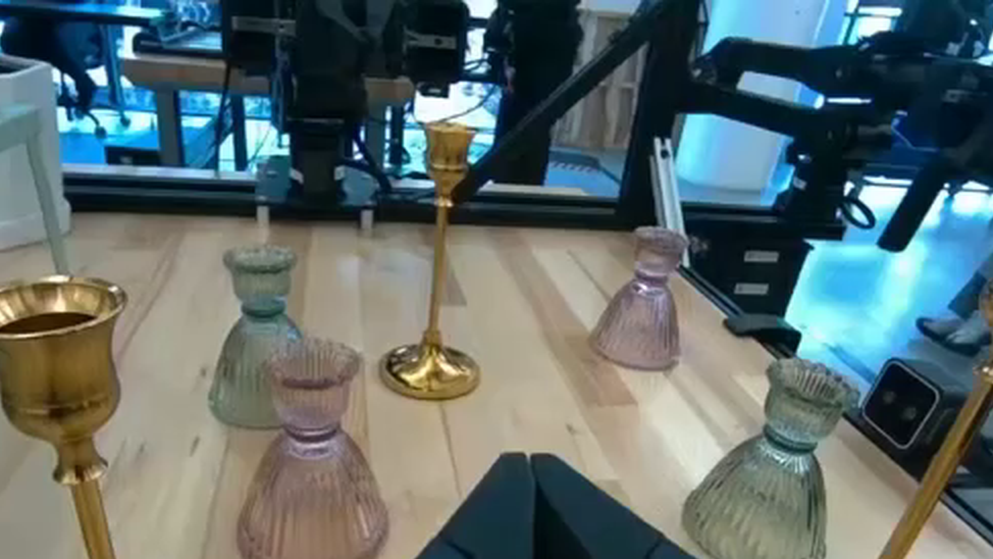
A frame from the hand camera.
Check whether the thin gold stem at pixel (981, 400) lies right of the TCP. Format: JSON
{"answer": true}
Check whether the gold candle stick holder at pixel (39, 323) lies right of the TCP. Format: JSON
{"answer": false}
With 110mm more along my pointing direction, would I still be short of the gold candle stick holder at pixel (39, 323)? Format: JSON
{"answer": false}
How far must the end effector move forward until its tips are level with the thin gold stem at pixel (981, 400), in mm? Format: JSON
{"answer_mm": 68}
